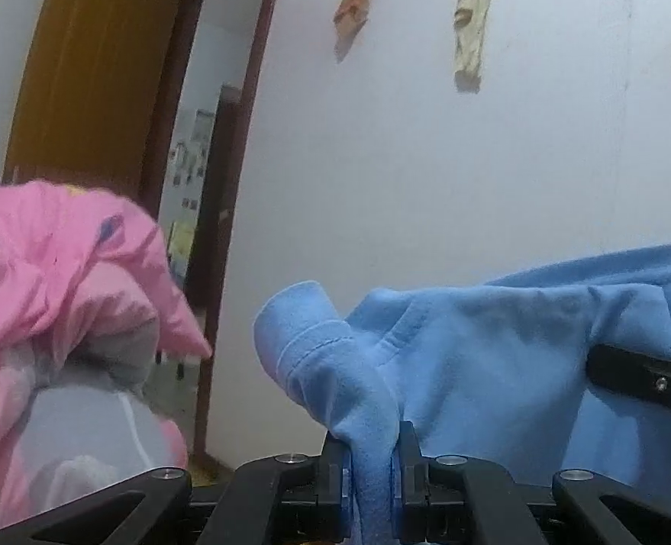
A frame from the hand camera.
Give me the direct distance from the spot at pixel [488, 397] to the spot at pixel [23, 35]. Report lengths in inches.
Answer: Around 93.1 in.
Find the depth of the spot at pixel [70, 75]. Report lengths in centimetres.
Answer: 187.5 cm or so.
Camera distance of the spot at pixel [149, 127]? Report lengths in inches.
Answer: It's roughly 91.9 in from the lens.
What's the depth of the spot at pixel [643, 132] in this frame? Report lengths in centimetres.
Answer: 97.9 cm.
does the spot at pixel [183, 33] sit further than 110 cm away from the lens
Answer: Yes.
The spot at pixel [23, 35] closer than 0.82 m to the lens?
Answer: No.
